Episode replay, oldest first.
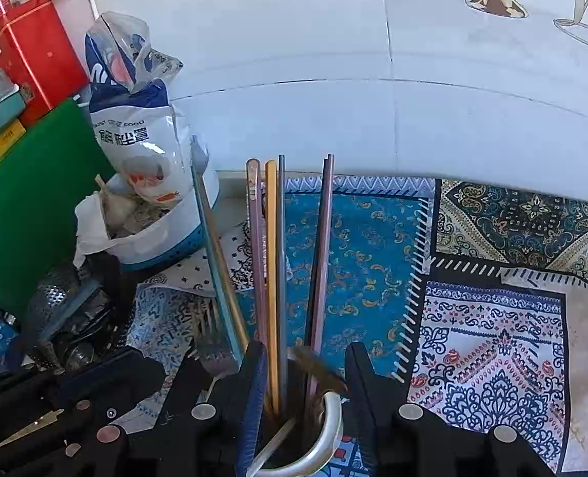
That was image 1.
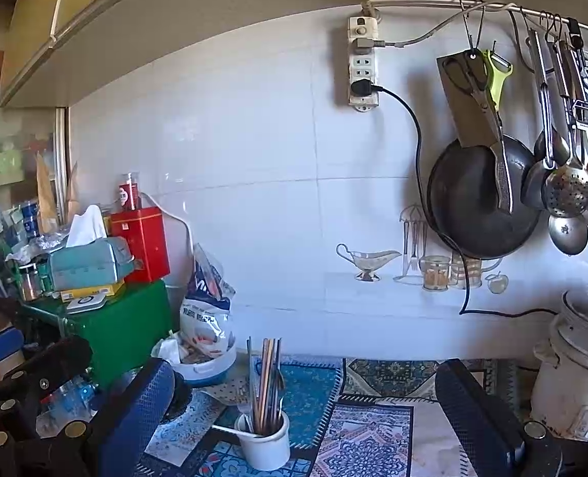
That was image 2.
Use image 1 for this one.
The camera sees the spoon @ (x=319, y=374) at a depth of 18.4 centimeters.
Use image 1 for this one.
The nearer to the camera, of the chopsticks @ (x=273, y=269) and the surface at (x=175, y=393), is the chopsticks @ (x=273, y=269).
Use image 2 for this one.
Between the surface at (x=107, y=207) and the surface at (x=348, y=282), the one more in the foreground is the surface at (x=348, y=282).
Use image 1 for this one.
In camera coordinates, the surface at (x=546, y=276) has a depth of 26.9 centimeters.
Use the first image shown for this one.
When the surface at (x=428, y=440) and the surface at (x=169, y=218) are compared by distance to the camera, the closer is the surface at (x=428, y=440).
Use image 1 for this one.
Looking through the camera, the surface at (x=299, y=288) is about 34.2 centimeters away.
